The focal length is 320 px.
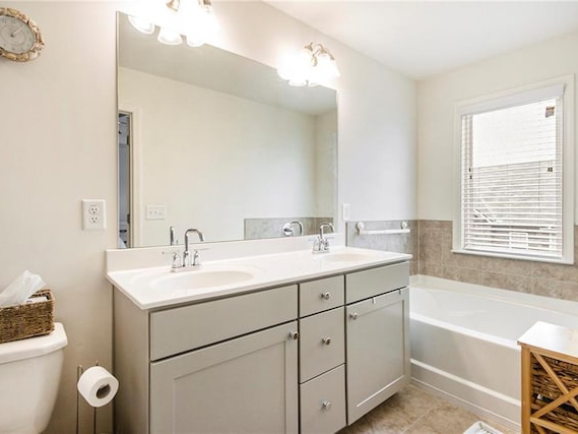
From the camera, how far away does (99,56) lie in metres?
1.31

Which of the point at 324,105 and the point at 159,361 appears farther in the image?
the point at 324,105

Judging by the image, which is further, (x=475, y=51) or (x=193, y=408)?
(x=475, y=51)

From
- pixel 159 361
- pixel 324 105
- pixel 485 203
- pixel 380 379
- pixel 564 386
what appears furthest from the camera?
pixel 485 203

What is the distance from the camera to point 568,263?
225cm

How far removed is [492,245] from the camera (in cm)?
265

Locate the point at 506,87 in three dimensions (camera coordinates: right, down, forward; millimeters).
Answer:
(1684, -1002, 2516)

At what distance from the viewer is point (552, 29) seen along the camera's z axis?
86.1 inches

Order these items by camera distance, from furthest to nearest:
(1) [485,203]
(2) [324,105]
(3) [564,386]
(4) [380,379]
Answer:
(1) [485,203] → (2) [324,105] → (4) [380,379] → (3) [564,386]

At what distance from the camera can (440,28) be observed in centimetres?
216

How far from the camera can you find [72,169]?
1.26 m

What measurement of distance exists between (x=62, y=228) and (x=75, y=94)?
1.80ft

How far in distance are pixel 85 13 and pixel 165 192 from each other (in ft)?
2.61

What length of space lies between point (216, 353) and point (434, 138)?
2716mm

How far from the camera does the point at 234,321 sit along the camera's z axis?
1.12 meters

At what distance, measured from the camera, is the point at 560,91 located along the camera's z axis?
228cm

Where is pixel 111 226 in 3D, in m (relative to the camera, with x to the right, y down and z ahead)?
(-0.77, 0.04, 1.35)

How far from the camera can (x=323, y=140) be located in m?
2.24

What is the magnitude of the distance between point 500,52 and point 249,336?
9.16 ft

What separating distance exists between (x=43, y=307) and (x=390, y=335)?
1607 millimetres

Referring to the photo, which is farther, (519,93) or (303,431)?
(519,93)

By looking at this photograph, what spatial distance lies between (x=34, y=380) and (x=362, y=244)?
207 centimetres

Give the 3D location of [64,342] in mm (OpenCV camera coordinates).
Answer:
(-753, 418, 1033)
